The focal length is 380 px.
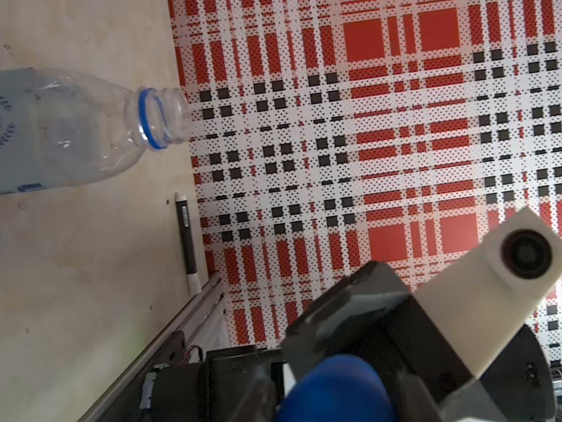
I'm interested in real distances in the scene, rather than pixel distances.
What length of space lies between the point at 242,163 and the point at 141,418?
0.419m

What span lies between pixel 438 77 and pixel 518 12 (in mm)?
181

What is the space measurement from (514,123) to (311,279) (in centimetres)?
46.8

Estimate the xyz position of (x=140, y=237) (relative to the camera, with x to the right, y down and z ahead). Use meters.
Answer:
(-0.164, 0.028, 0.485)

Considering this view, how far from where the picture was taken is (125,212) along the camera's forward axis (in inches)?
17.96

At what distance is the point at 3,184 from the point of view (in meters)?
0.204

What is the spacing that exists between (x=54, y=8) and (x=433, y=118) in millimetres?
567

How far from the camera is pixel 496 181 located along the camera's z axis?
659mm

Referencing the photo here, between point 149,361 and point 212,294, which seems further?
point 212,294

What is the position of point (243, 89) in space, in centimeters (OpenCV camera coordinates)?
(-6.5, -21.1, 70.3)

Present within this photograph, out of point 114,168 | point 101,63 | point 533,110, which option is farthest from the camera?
point 533,110

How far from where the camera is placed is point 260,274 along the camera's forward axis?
0.747m

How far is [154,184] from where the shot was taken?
537 millimetres

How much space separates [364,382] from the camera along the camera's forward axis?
0.292 ft

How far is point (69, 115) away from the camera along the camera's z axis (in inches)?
7.70

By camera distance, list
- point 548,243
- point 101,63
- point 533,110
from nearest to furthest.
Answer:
point 548,243 → point 101,63 → point 533,110

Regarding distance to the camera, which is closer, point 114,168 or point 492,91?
point 114,168

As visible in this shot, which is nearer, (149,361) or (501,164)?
(149,361)

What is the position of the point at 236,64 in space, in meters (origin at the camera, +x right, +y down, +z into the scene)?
(-0.078, -0.253, 0.699)

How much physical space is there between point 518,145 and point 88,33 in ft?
2.244

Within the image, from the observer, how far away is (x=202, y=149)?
729 millimetres

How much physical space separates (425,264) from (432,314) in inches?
22.09

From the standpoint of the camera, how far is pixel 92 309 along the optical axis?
0.385 metres
